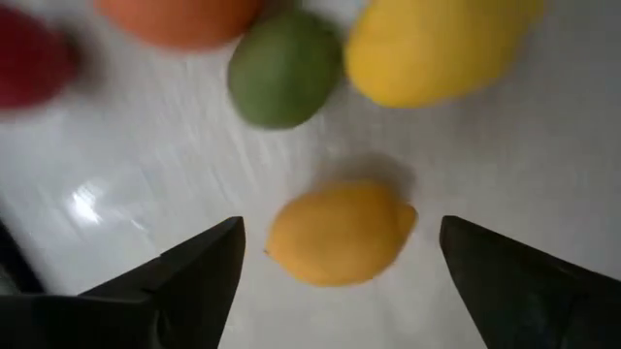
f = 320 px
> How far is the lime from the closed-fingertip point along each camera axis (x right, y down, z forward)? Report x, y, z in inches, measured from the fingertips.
(-0.9, -2.3, 0.3)
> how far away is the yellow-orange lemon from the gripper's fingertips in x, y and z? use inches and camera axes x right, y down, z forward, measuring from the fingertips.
(0.0, 0.2, 0.9)
